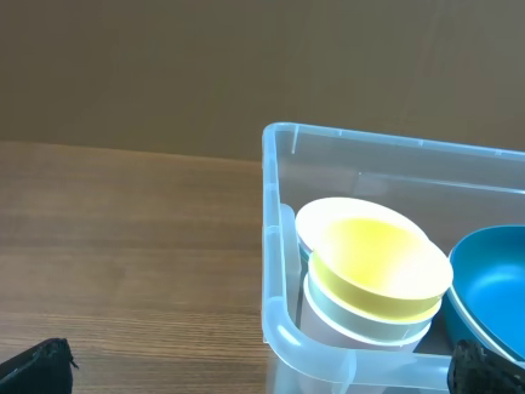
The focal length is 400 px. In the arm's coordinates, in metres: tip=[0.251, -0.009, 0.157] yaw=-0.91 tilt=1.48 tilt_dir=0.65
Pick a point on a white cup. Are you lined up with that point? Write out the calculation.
White cup: pixel (348, 324)
Spot straight below the gripper: below the image
Error right in the image ≈ 0.054 m
Error up in the image ≈ 0.082 m
Image right, in the arm's axes = (cos(yaw), sin(yaw)) = (cos(-0.91), sin(-0.91)) = (0.614, -0.790)
Image up, in the arm's axes = (-sin(yaw), cos(yaw)) = (0.790, 0.614)
Move = error right * image right + error up * image up = 0.054 * (0.614, -0.790) + 0.082 * (0.790, 0.614) = (0.098, 0.008) m
New position = tip + move = (0.251, -0.009) + (0.098, 0.008) = (0.349, -0.001) m
Distance to move = sqrt(0.098^2 + 0.008^2) = 0.098 m
Lined up (within 0.02 m)? 0.098 >= 0.02, so no
